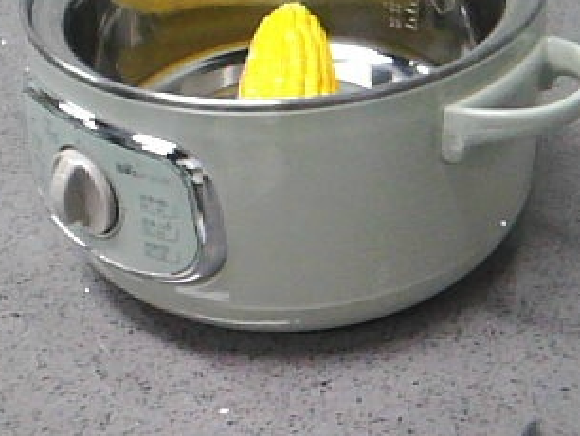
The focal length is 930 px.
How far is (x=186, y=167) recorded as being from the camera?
36.1 cm

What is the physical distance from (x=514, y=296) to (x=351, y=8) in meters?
0.187

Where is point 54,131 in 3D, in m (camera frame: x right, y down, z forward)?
(-0.101, -0.037, 0.396)

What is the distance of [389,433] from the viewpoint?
0.393m

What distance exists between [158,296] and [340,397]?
3.64 inches

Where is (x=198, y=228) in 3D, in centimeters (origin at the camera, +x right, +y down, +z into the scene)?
(-3.7, 0.4, 37.3)

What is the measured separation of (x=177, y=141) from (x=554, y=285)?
0.688 feet

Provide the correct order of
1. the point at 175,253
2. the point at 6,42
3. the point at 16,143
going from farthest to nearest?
the point at 6,42 > the point at 16,143 > the point at 175,253

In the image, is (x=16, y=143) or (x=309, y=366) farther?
(x=16, y=143)

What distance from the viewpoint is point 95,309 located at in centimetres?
46.1

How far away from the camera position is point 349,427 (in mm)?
396

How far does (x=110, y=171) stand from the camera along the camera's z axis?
1.240 feet

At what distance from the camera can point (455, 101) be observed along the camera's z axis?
1.202 feet

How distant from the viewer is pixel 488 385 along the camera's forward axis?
0.412m

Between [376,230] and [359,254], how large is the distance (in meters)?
0.013

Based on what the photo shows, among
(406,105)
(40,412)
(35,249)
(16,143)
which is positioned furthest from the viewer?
(16,143)

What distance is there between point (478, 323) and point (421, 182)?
97mm

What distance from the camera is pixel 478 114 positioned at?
36.0 centimetres

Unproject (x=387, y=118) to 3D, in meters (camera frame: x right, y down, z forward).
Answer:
(0.036, -0.037, 0.356)

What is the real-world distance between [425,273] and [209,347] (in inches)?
4.22

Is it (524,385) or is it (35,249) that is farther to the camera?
(35,249)

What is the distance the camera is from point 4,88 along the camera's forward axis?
0.643 meters

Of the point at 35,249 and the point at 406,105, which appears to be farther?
the point at 35,249
